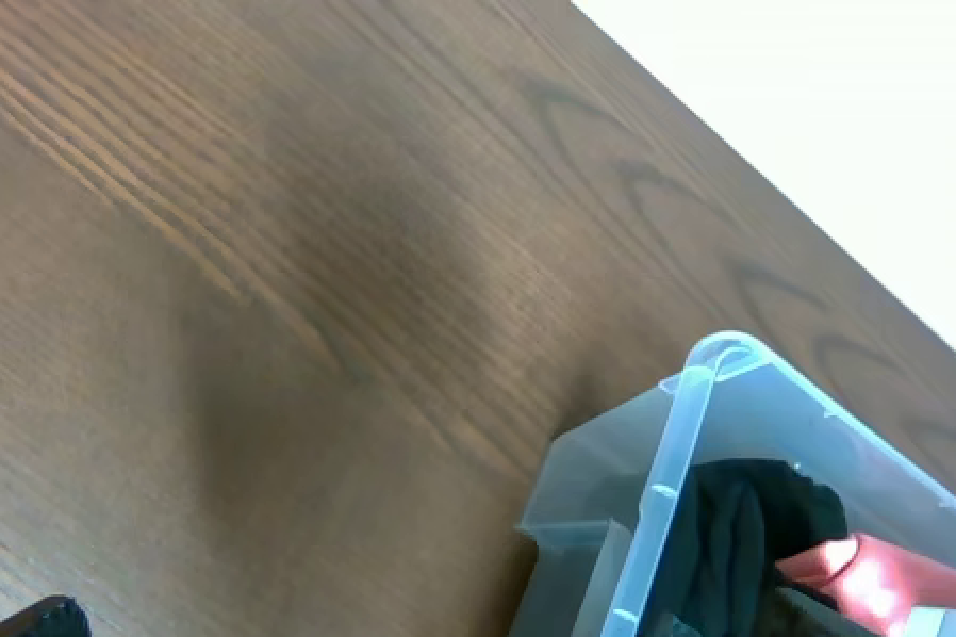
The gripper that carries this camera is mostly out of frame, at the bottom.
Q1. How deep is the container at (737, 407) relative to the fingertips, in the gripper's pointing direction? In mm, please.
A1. Approximately 224 millimetres.

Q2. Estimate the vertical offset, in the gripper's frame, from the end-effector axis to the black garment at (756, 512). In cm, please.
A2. Go 12.0 centimetres down.

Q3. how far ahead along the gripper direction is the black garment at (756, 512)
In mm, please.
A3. 188 millimetres forward.

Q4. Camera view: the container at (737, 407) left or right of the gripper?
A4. Right, that's it.

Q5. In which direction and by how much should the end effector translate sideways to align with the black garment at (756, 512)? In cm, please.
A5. My estimate is 16.2 centimetres to the right.

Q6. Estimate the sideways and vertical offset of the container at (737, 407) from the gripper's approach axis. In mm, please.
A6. It's 161 millimetres to the right and 85 millimetres down.

